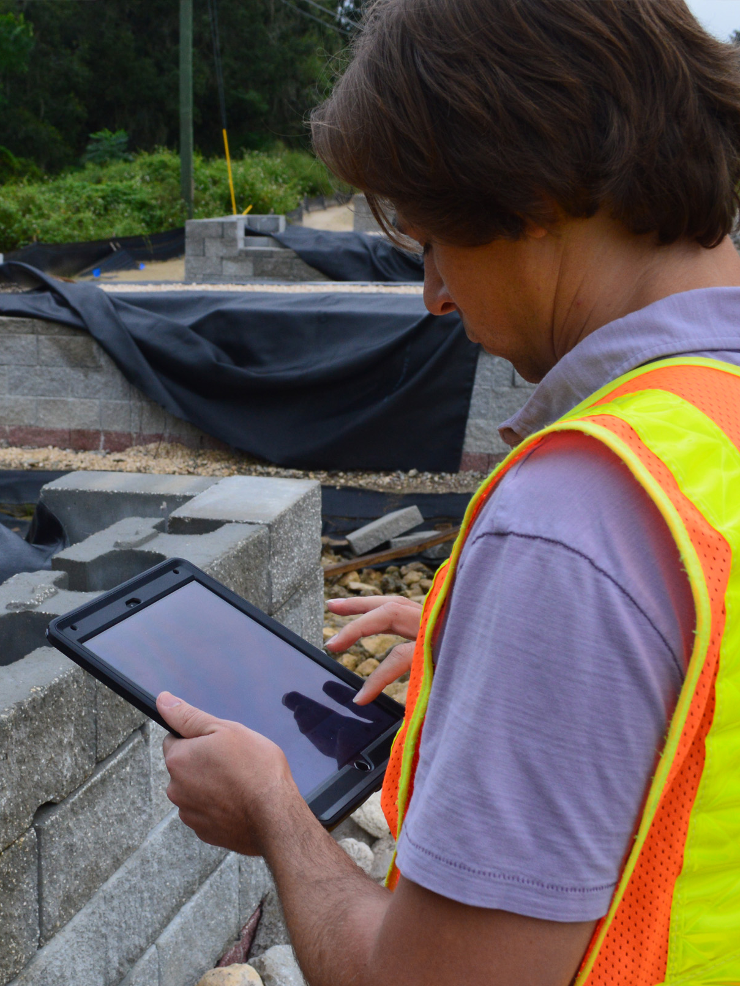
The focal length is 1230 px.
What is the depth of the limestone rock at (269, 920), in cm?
404.3
